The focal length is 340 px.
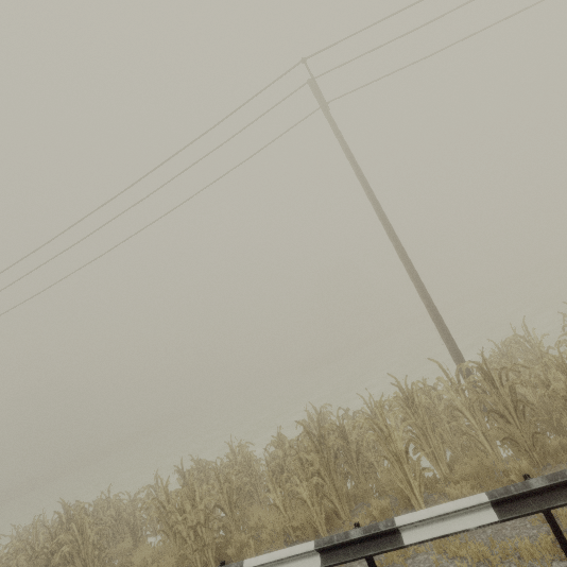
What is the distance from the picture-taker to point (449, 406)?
6.89m

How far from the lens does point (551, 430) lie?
6.48m

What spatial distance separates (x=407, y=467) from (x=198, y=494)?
409 centimetres

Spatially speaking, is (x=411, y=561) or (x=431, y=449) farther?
(x=431, y=449)

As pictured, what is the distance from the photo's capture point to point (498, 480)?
18.1 feet

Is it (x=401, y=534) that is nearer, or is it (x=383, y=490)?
(x=401, y=534)

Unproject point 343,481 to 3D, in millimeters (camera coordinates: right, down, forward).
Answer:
(1139, 3833, 6713)

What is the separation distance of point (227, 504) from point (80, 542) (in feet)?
11.2

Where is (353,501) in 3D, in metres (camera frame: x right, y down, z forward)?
(1.37, 4.37, 6.96)

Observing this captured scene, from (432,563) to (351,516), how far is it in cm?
219

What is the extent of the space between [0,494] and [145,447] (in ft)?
70.8

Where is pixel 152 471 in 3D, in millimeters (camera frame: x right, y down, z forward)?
(-10091, 14472, 25877)

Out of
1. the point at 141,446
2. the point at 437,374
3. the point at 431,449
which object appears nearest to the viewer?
the point at 431,449

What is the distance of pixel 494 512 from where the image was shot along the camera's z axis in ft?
12.5

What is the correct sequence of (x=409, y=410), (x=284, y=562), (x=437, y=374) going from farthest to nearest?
1. (x=437, y=374)
2. (x=409, y=410)
3. (x=284, y=562)

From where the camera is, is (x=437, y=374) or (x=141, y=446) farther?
(x=141, y=446)

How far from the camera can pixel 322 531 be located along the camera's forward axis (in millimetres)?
6295

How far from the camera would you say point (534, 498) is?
3757mm
